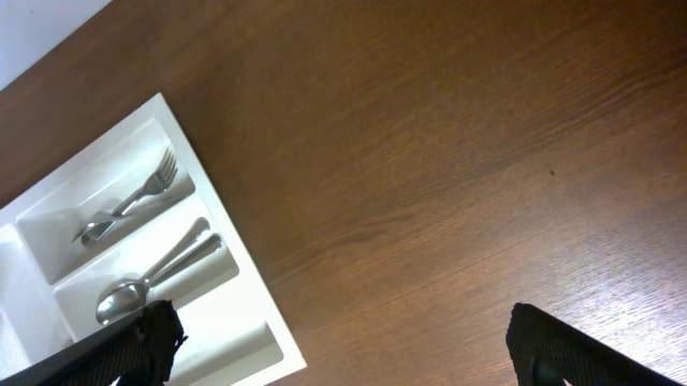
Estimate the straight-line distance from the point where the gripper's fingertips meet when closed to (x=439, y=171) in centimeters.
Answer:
30.5

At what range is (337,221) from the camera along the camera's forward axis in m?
0.399

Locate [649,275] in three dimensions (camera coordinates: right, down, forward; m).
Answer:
(0.305, 0.082, 0.339)

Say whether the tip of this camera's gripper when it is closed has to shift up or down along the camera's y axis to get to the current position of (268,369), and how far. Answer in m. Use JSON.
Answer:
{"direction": "down", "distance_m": 0.153}

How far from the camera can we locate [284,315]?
0.416m

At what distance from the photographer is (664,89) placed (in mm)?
330

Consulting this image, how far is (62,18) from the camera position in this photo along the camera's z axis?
0.434 meters

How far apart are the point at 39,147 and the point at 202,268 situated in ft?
0.970

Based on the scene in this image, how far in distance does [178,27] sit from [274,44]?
12.9 cm

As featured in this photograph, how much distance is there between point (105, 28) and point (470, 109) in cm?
46.7

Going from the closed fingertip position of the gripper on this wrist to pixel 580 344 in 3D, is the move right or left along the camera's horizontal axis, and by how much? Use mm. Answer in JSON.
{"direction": "right", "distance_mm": 48}

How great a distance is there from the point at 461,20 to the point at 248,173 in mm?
290

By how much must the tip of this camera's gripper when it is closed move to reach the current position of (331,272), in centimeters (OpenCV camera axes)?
(-1.0, 5.9, 30.8)

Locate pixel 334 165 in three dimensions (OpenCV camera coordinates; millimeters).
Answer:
(-7, -30, 397)

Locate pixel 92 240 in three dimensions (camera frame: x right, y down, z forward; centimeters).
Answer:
(-32.7, 6.5, 45.6)

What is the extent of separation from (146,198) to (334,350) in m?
0.298

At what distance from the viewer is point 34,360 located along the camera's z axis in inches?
17.67

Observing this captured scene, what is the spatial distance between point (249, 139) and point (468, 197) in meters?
0.258

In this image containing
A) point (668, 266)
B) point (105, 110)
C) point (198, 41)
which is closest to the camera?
point (668, 266)

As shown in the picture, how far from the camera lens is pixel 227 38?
1.365ft

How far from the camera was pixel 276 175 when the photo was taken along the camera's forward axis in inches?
16.19

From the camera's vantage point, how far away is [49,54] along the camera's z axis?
0.467 meters

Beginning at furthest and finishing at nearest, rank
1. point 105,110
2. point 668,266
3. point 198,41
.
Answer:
point 105,110, point 198,41, point 668,266

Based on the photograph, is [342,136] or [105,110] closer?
[342,136]

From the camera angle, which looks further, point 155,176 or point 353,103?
point 155,176

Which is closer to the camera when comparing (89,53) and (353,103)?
(353,103)

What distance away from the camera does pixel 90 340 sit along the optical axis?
69mm
